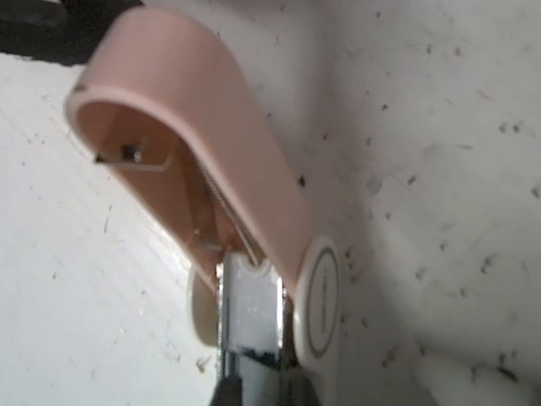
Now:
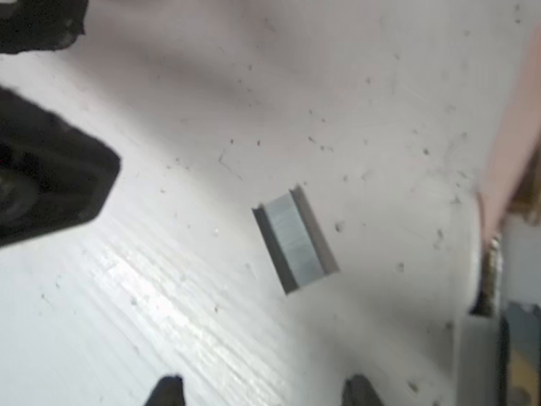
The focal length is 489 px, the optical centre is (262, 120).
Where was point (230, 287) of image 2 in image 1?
[66, 256]
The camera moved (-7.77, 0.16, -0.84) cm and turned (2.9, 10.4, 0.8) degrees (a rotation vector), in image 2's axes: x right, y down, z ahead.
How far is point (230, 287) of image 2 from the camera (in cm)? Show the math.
Match in image 1: (66, 256)
Lens distortion: small, but non-square pixels can throw off triangulation
Estimated depth ≈ 14.6 cm
